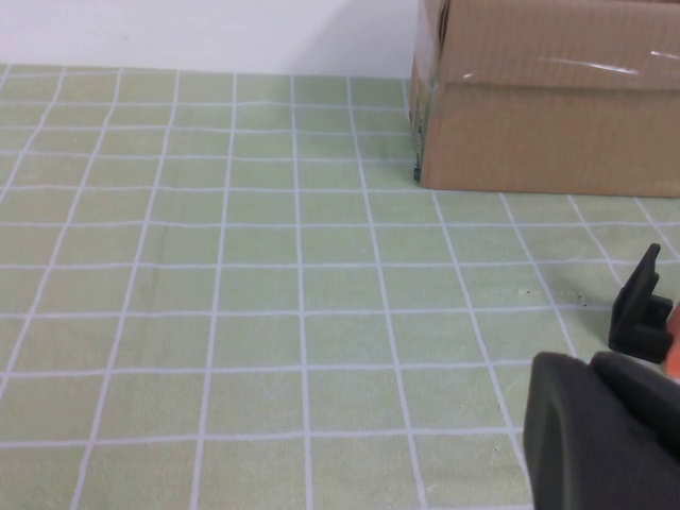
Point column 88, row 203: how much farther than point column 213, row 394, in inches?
4.2 inches
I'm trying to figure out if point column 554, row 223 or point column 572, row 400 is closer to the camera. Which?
point column 572, row 400
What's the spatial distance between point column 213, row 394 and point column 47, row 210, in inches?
7.4 inches
